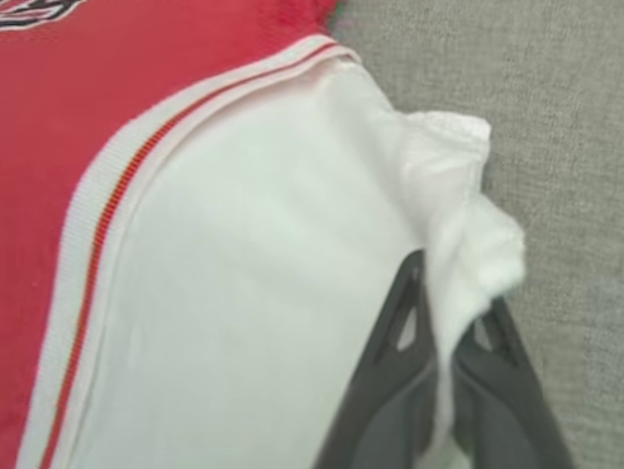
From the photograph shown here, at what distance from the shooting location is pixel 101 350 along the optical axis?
0.497ft

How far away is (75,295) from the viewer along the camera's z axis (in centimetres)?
15.4

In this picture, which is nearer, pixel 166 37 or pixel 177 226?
pixel 177 226

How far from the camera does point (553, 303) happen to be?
15.5 centimetres

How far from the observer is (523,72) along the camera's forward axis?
18.9cm

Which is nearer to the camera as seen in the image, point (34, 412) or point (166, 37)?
point (34, 412)

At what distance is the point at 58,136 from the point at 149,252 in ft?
0.180

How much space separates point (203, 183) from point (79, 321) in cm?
4.3

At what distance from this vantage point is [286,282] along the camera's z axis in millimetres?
135

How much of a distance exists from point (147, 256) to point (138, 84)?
0.062 meters

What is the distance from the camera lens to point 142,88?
7.29 inches

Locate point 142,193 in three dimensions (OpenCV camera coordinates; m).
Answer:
(-0.038, -0.010, 0.151)

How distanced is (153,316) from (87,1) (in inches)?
5.23

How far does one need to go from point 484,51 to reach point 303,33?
5.9 centimetres

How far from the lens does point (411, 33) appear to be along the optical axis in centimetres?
21.0

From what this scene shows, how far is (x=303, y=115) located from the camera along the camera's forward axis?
152 millimetres

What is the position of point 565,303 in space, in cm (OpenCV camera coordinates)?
(6.5, 1.8, 15.4)

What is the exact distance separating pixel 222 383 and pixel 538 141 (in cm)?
11.1

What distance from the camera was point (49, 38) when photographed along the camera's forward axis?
0.704 feet

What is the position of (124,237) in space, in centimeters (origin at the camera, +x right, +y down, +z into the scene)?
(-4.2, 0.1, 15.1)

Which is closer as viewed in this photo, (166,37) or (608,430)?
(608,430)
